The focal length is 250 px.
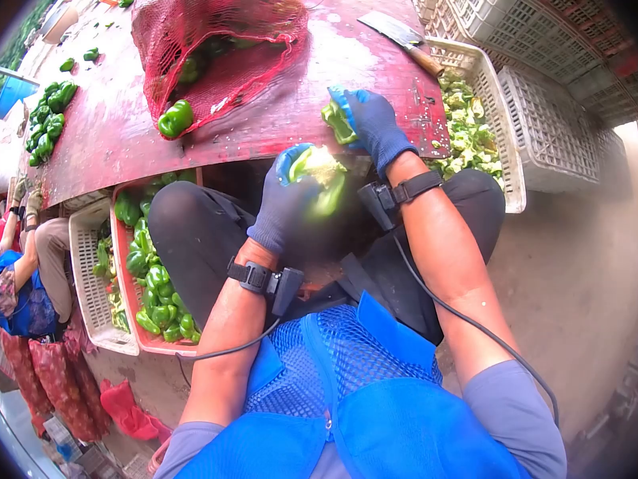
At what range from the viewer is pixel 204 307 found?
13.60 inches

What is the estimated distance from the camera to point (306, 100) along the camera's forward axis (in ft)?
1.387

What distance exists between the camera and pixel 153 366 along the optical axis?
85.3 cm

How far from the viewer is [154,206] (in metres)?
0.290

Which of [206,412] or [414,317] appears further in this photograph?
[414,317]

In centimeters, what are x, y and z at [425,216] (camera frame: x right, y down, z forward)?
(13.2, -2.9, 28.3)

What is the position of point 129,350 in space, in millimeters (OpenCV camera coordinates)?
(-617, 355, 556)

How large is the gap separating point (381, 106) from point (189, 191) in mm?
301

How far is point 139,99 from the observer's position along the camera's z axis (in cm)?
45.2

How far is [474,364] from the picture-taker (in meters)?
0.191

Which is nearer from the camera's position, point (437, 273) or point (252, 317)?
point (437, 273)

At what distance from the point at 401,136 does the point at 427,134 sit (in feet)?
0.492

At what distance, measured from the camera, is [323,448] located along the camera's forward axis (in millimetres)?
154

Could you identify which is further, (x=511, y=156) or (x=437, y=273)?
(x=511, y=156)

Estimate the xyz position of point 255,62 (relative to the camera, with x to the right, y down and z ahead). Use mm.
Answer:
(-137, -385, 419)

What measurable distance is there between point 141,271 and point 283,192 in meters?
0.550

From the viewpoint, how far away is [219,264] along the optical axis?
333 millimetres

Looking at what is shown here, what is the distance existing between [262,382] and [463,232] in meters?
0.336

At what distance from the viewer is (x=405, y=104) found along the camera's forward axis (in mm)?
403

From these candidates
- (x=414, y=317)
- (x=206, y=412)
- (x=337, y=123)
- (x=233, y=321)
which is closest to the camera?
(x=206, y=412)

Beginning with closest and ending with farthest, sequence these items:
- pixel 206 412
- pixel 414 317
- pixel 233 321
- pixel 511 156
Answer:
pixel 206 412 < pixel 233 321 < pixel 414 317 < pixel 511 156

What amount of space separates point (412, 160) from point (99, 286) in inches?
45.14

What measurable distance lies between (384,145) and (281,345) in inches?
11.92
